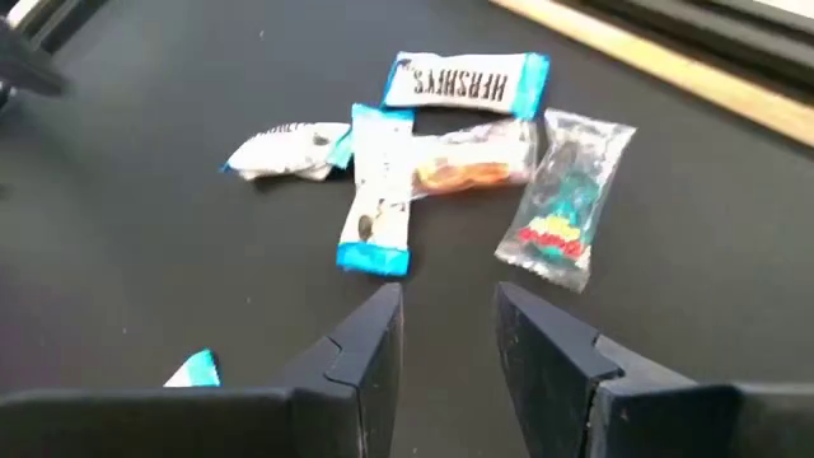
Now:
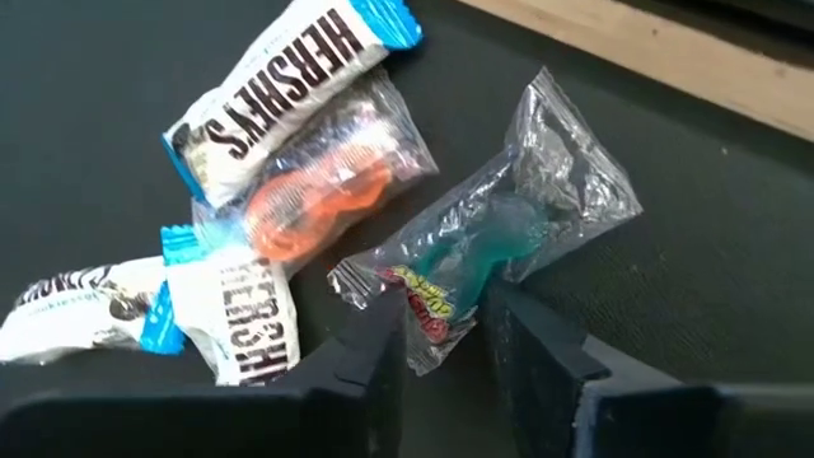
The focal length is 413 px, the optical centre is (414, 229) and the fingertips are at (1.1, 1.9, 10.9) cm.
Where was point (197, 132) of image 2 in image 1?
[411, 67]
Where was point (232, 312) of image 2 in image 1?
[386, 166]
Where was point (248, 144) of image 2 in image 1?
[424, 90]
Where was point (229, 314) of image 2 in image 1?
[385, 167]
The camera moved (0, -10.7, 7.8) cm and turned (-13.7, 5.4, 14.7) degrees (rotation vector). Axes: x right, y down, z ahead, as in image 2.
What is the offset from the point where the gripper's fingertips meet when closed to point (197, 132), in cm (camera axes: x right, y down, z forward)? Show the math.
Match in image 1: (411, 67)
Lens distortion: small
Without the rotation = (411, 67) rotated by (13.7, -5.4, -14.7) degrees = (308, -50)
Disparity in y = -50 - 132 = -182 px
Pixels from centre = -50 - 229 = -279 px
Depth = (focal length · move down - pixels from centre · move ahead) / disparity = (413 · (-10.7) - (-279) · 7.8) / (-182) = (-4419.1 - (-2176.2)) / (-182) = -2242.9 / (-182) = 12.3 cm
Right of the camera = (x - centre x) · depth / focal length = (197 - 414) · 12.3 / 413 = -6.5 cm
Down from the camera = (y - centre y) · depth / focal length = (132 - 229) · 12.3 / 413 = -2.9 cm
From the fingertips = (right, down, depth) - fingertips = (-6.5, -2.9, 12.3) - (1.1, 1.9, 10.9) = (-7.6, -4.8, 1.4) cm
Is that point where the fingertips would close? no
